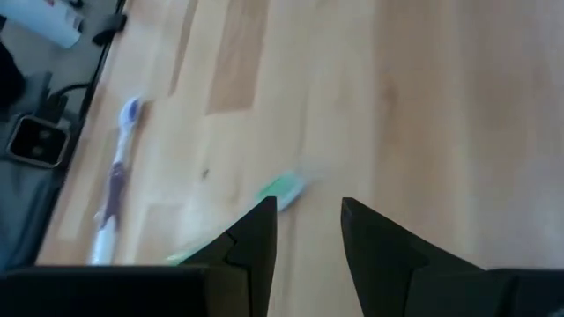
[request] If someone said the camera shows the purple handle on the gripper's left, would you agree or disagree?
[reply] agree
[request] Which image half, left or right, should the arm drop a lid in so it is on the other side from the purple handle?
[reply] right
